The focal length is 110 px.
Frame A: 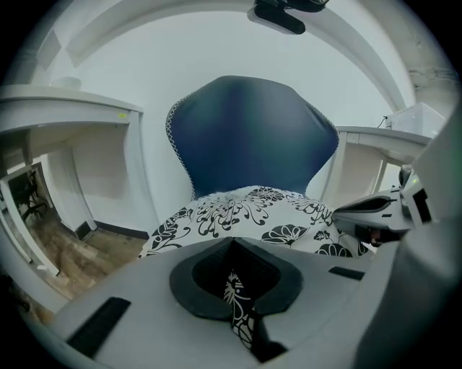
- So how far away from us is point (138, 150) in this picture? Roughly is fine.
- Roughly 34 cm
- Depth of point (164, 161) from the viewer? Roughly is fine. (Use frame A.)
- Roughly 41 cm
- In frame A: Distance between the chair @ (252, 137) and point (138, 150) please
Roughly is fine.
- Roughly 43 cm
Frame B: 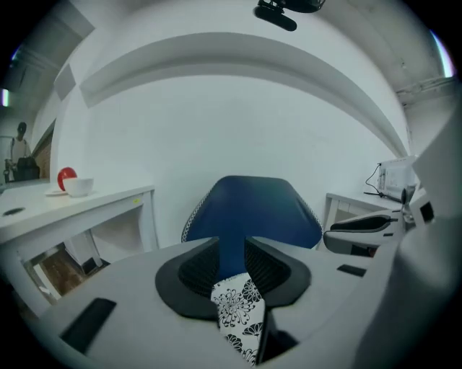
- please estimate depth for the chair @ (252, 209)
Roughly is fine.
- Roughly 32 cm
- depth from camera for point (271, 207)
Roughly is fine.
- Roughly 33 cm
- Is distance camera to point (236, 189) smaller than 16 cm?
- No
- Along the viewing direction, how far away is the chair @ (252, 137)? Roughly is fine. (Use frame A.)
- Roughly 26 cm
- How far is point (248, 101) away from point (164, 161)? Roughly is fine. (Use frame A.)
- Roughly 38 cm
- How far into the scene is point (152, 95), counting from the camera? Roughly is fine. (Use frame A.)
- Roughly 31 cm
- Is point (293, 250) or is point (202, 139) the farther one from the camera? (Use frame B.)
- Point (202, 139)
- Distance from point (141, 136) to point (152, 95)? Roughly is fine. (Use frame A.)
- Roughly 18 cm
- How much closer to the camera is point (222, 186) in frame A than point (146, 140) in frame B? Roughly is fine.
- 11 cm
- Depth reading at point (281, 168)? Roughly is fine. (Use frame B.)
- Roughly 47 cm
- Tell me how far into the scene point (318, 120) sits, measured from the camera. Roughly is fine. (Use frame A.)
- Roughly 24 cm
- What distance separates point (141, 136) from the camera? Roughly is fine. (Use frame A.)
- Roughly 35 cm
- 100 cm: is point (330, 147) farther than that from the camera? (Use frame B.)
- No
